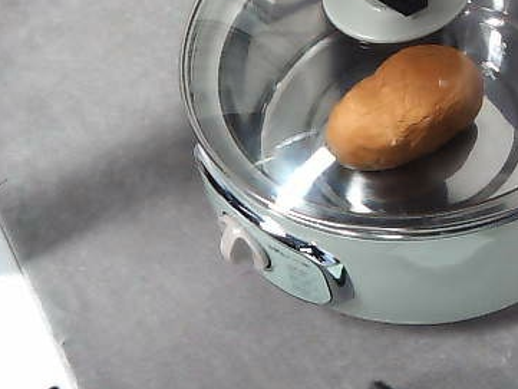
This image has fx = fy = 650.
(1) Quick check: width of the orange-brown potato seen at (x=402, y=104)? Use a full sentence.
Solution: From the image, the width of the orange-brown potato seen at (x=402, y=104) is estimated at 5.9 cm.
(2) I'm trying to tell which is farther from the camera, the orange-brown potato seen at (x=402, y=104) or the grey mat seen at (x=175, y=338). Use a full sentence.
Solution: In terms of distance to the camera, between the orange-brown potato seen at (x=402, y=104) and the grey mat seen at (x=175, y=338) the larger belongs to the grey mat.
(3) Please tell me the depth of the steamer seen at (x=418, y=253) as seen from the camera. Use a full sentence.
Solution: The estimated depth of the steamer seen at (x=418, y=253) from the camera is 29.9 cm.
